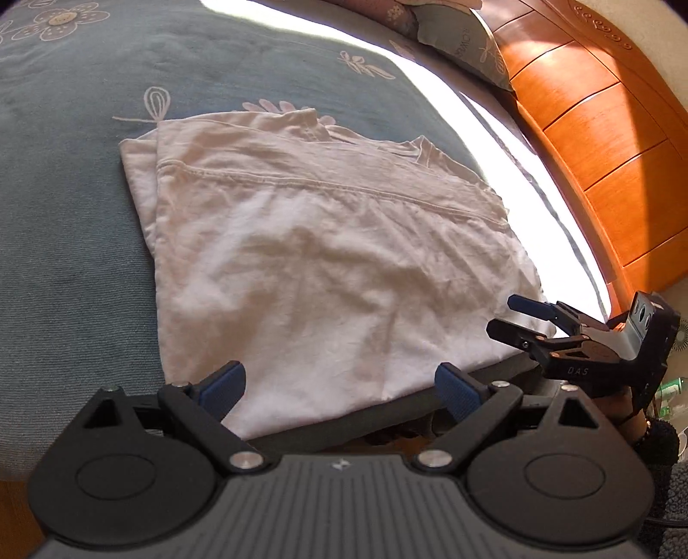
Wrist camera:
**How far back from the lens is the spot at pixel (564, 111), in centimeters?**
78.9 centimeters.

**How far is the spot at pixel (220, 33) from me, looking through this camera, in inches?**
12.6 inches.

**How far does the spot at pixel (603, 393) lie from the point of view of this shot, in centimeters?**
20.2 centimeters.

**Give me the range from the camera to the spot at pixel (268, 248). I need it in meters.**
0.217 meters.

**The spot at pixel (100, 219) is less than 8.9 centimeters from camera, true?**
No.

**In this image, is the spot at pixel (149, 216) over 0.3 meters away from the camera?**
No.

